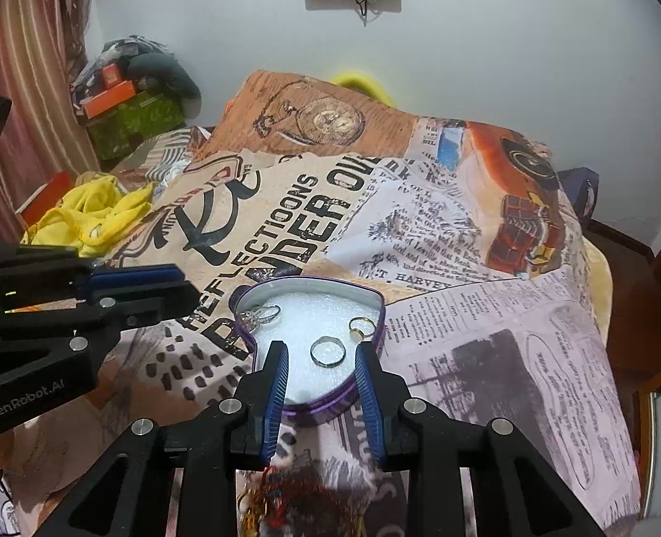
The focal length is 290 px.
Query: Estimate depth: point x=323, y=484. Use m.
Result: 0.129 metres
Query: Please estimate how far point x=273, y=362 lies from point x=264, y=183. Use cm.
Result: 25.5 centimetres
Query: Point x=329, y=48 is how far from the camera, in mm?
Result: 1046 millimetres
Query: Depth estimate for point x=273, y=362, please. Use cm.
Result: 10.1 centimetres
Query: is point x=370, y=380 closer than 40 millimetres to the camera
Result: Nope
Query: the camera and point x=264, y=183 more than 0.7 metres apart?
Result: Nope
